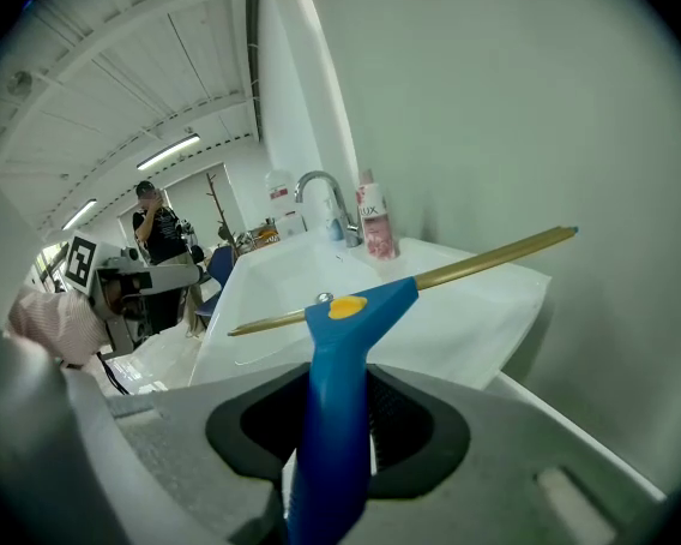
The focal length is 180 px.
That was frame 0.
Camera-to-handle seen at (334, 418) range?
7.6cm
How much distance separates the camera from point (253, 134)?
318.0cm
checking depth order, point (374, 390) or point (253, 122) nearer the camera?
Point (374, 390)
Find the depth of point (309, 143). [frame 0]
75.8cm
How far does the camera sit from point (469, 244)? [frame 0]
38.9cm
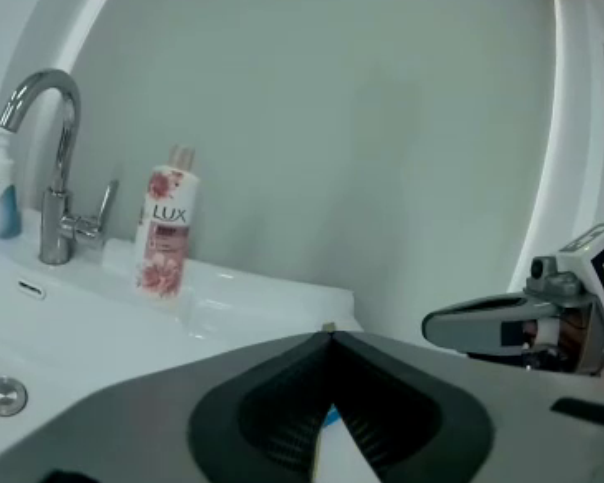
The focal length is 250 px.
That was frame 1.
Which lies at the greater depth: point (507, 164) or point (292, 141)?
Point (507, 164)
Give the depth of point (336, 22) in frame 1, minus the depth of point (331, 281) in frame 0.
-24.9cm
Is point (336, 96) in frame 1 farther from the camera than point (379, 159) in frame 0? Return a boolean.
False
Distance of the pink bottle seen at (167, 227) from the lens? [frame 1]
31.4cm
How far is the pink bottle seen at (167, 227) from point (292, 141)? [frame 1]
32.7cm
